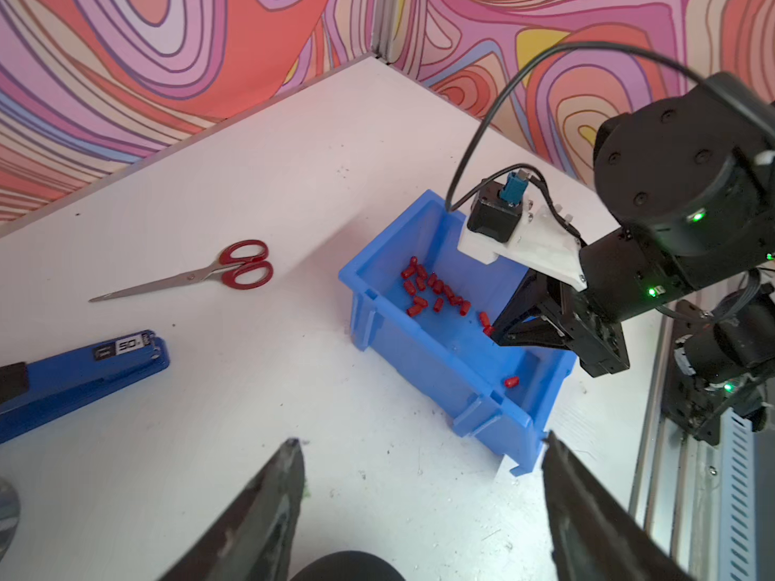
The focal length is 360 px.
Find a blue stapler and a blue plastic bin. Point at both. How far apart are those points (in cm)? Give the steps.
Blue stapler: at (31, 399), depth ≈ 28.5 cm
Blue plastic bin: at (440, 350), depth ≈ 30.7 cm
Difference in the image plane ≈ 33.2 cm
Depth difference = 30.7 − 28.5 = 2.2 cm
Straight-line distance = √(difference in the image plane² + depth difference²) = √(33.2² + 2.2²) = 33.3 cm
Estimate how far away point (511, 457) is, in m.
0.34
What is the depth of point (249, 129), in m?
0.57
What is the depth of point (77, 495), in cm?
28.9
